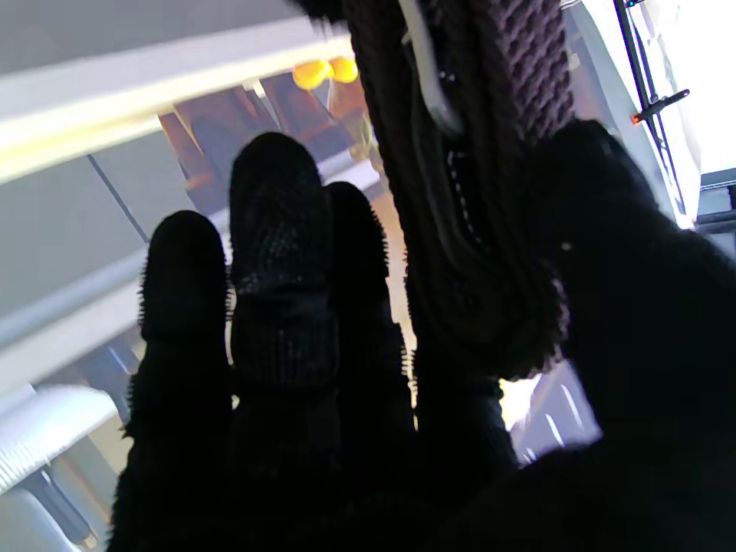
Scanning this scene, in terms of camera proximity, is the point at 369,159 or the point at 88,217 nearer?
the point at 88,217

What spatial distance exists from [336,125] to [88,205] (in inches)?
10.39

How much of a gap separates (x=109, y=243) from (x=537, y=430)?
603mm

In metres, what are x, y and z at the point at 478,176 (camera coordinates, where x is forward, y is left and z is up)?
(0.095, -0.025, 0.022)

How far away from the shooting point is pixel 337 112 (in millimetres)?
475

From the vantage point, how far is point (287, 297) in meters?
0.08

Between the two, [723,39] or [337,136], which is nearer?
[337,136]

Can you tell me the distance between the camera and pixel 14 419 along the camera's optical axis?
0.27 metres

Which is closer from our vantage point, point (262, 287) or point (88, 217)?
point (262, 287)

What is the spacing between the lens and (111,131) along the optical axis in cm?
33.3

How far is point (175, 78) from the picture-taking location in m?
0.37

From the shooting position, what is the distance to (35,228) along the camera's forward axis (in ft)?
0.96

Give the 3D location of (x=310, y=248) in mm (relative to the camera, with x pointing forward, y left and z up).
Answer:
(84, 12, 6)

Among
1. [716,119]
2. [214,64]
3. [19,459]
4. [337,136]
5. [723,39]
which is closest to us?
[19,459]

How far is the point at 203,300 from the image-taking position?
0.10m

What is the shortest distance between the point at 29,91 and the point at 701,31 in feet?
13.05

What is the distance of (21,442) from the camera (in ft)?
0.87

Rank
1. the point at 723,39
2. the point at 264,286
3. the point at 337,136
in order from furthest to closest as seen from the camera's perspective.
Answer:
the point at 723,39 → the point at 337,136 → the point at 264,286

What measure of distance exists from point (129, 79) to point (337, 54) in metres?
0.24

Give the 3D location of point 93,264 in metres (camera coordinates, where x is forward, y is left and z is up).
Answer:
(0.308, 0.206, 0.009)

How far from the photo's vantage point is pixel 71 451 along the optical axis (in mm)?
280

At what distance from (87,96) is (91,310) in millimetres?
172

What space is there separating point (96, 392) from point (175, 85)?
0.27 m
